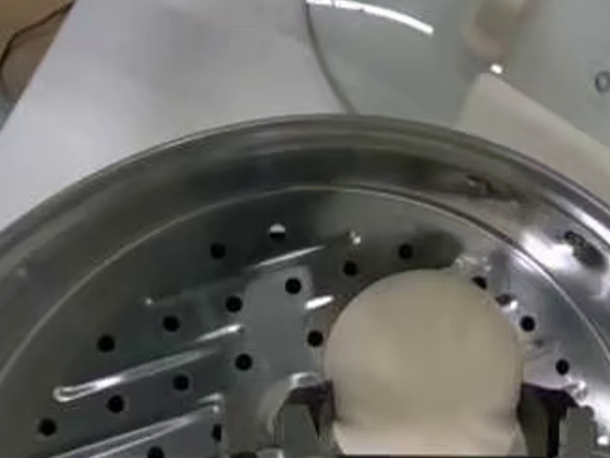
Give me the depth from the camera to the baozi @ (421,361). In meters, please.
0.232 m
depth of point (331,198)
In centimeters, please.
26.8 cm
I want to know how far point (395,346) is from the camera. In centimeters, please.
23.6 cm
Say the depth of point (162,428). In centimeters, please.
24.4 cm
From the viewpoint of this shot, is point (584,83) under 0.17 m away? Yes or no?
no
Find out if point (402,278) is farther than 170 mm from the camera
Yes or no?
yes
